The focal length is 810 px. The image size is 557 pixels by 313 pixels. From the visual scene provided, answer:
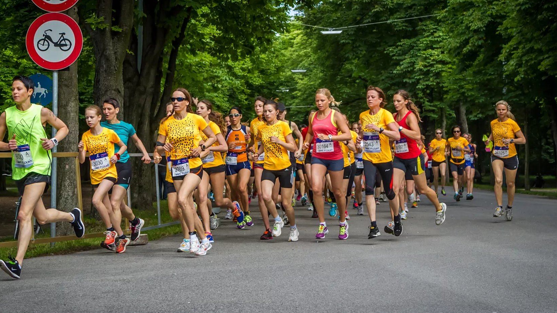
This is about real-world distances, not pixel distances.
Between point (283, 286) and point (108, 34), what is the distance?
7.86m

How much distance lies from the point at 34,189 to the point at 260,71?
130 ft

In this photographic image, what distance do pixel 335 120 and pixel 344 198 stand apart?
1.24 m

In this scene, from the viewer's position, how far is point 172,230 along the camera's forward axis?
13.7 m

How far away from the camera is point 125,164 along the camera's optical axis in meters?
10.7

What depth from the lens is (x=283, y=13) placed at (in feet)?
75.7

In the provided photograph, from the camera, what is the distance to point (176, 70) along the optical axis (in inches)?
1105

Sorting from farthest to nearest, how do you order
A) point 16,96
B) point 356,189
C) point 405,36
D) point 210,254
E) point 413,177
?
1. point 405,36
2. point 356,189
3. point 413,177
4. point 210,254
5. point 16,96

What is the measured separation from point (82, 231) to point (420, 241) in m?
4.71

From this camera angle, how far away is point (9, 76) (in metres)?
28.7

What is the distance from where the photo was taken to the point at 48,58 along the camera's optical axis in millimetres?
10397

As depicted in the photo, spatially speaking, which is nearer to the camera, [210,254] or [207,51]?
[210,254]

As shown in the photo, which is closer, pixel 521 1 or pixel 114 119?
pixel 114 119

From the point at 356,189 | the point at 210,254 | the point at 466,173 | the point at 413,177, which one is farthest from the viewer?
the point at 466,173

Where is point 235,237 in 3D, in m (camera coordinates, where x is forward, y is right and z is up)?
(12.81, -0.69, -1.28)

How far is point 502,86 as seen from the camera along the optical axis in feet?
101

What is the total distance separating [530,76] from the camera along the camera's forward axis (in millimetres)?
28299

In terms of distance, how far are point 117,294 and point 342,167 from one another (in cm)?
512

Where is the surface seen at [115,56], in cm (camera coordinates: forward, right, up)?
(1437, -290, 179)

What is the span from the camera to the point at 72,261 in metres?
9.59

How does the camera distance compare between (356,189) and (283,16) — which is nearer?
(356,189)

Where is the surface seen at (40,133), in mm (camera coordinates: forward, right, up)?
(8514, -2513, 239)

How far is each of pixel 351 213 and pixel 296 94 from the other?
3635 centimetres
